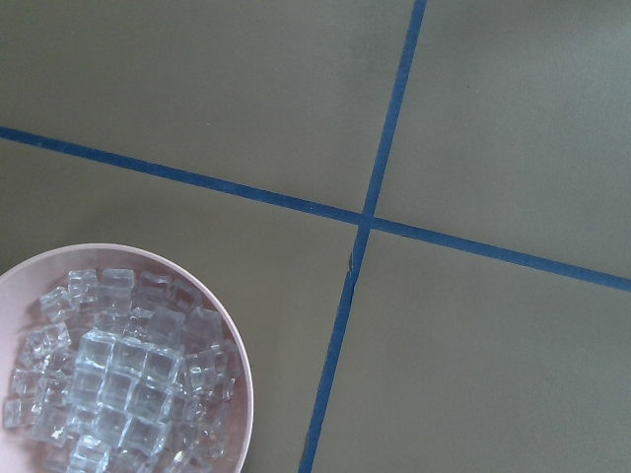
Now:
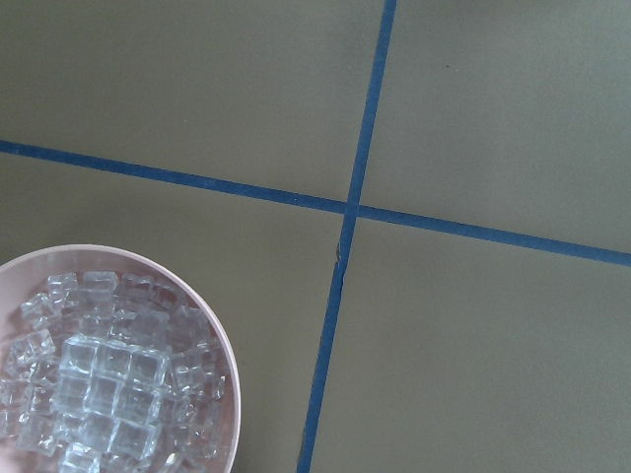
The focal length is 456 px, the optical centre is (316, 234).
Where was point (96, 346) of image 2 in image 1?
[112, 342]
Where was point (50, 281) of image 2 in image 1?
[71, 276]
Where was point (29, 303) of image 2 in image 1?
[48, 296]
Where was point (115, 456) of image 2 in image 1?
[125, 451]
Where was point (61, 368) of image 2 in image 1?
[77, 361]
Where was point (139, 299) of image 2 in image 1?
[156, 298]
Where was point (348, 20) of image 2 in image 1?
[373, 35]
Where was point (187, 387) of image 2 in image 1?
[200, 388]
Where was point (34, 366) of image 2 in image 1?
[48, 357]
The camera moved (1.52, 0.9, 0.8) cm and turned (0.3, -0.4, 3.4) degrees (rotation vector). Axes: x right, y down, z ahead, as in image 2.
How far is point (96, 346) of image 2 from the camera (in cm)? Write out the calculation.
Match in image 1: (112, 342)
Lens distortion: small
With the camera's turn undone = (112, 342) rotated by (-0.3, 0.4, -3.4) degrees = (122, 356)
Disparity in x = 122 - 96 = 26 px
Pixels from centre = 122 - 316 = -194 px
Depth = (focal length * move right - pixels from centre * move ahead) / disparity = (456 * 1.52 - (-194) * 0.8) / 26 = (693.12 - (-155.2)) / 26 = 848.32 / 26 = 32.6 cm
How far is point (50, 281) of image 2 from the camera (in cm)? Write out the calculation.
Match in image 1: (71, 276)
Lens distortion: small
With the camera's turn undone = (71, 276) rotated by (-0.3, 0.4, -3.4) degrees = (78, 293)
Disparity in x = 78 - 50 = 28 px
Pixels from centre = 78 - 316 = -238 px
Depth = (focal length * move right - pixels from centre * move ahead) / disparity = (456 * 1.52 - (-238) * 0.8) / 28 = (693.12 - (-190.4)) / 28 = 883.52 / 28 = 31.6 cm
